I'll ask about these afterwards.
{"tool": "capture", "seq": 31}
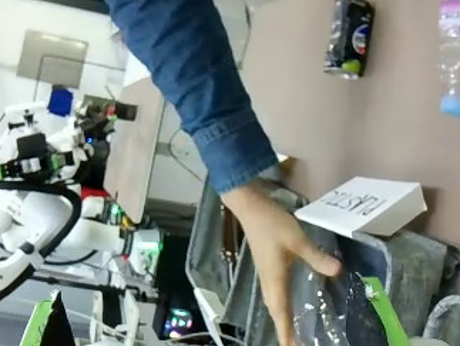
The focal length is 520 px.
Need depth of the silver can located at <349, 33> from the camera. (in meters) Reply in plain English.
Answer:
I'd say 0.67 m.
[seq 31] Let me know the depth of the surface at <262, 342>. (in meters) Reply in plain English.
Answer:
The surface at <262, 342> sits about 0.72 m away.
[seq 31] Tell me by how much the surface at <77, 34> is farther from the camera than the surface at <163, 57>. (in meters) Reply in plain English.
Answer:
Around 4.07 m, I think.
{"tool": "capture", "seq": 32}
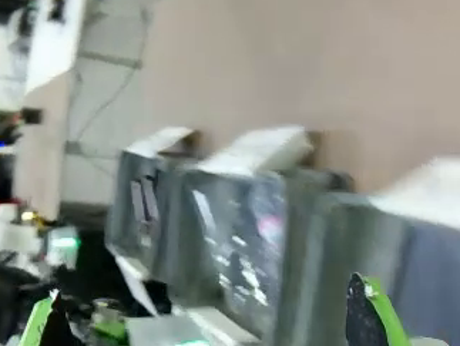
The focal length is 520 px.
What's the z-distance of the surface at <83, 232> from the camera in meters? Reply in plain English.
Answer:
It's about 1.90 m away.
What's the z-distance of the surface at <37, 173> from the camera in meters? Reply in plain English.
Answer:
Roughly 2.01 m from the viewpoint.
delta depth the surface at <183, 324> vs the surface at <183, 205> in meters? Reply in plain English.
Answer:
Just about 0.24 m.
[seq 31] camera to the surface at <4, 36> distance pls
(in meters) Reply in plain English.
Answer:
About 4.44 m from the camera.
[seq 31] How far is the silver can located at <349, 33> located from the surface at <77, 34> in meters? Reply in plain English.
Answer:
I'd say 4.39 m.
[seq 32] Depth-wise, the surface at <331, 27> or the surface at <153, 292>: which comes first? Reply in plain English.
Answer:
The surface at <331, 27>.
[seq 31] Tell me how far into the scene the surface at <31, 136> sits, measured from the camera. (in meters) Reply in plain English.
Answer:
Roughly 0.90 m from the viewpoint.
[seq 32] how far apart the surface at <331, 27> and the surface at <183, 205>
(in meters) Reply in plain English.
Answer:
Roughly 0.37 m in a straight line.
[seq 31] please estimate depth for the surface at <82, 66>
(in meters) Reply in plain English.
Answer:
4.65 m.
